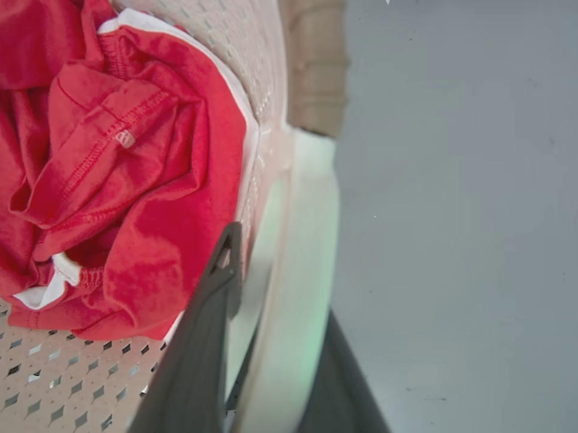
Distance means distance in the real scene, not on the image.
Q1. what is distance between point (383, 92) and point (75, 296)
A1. 0.44 m

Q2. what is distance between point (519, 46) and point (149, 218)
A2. 0.53 m

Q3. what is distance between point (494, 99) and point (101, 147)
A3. 0.50 m

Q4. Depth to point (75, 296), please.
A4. 0.17 m

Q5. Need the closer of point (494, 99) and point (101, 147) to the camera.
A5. Point (101, 147)

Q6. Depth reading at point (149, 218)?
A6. 0.16 m

